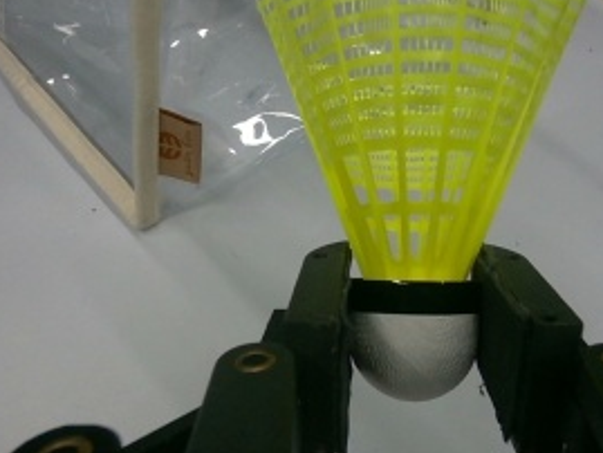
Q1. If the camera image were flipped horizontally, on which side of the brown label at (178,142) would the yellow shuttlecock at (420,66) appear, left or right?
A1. left

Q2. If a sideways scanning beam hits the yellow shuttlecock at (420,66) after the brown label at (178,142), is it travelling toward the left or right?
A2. right

